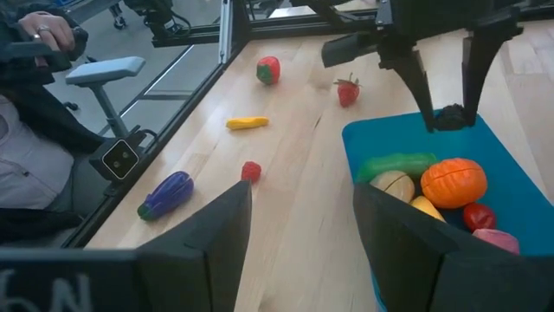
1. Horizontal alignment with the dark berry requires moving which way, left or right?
The dark berry? right.
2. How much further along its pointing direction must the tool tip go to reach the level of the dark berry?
About 145 millimetres, forward only.
